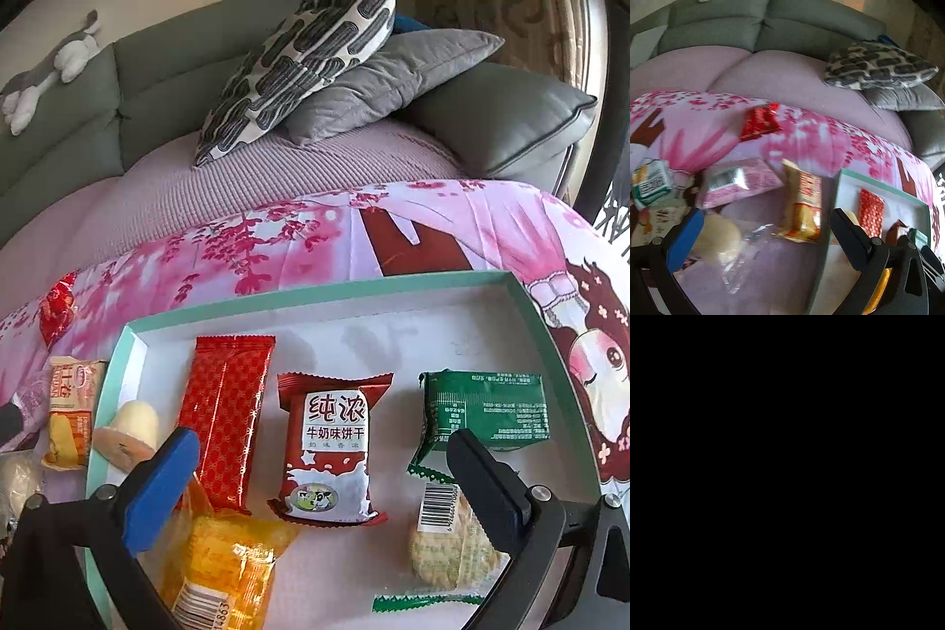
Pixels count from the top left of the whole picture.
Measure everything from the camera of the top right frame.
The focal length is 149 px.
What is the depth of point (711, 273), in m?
0.14
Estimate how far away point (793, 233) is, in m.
0.14
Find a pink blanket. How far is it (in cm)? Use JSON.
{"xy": [708, 126], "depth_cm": 24.9}
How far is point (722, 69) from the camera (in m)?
0.46
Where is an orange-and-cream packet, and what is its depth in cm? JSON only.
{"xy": [804, 206], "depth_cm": 15.3}
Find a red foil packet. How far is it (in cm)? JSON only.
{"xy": [760, 121], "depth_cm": 22.5}
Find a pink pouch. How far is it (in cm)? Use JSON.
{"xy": [739, 181], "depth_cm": 16.4}
